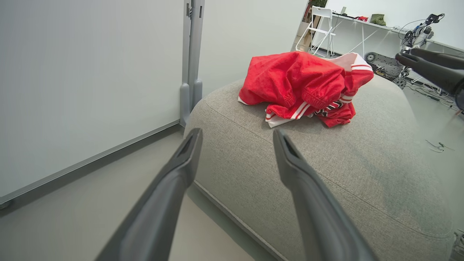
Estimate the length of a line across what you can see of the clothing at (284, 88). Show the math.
Real span ≈ 21.4 cm
Opposite edges: (240, 88), (358, 88)
Span in pixels = 358 - 240 = 118 px
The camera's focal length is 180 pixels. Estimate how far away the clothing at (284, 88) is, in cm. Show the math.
Distance from the camera = focal length · real span / span in pixels = 180 · 21.4 / 118 = 32.6 cm
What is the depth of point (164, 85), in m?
0.60
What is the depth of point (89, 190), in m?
0.50
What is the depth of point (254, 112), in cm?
37.3
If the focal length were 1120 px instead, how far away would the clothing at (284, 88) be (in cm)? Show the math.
Distance from the camera = focal length · real span / span in pixels = 1120 · 21.4 / 118 = 203.1 cm
